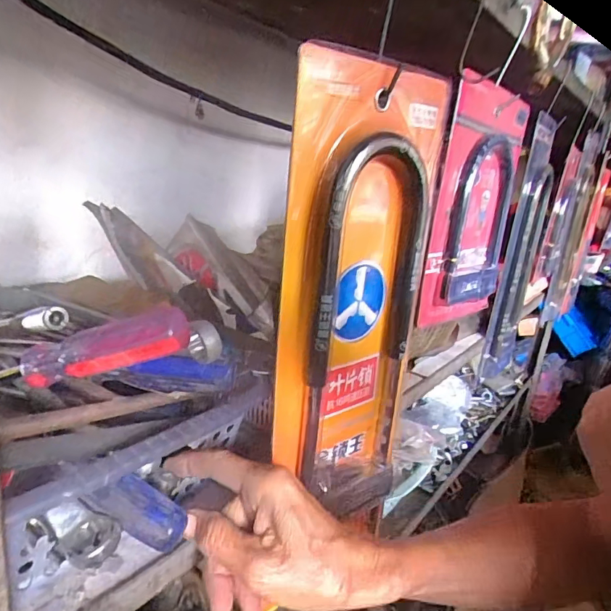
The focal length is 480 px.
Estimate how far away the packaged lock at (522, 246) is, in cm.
76.2
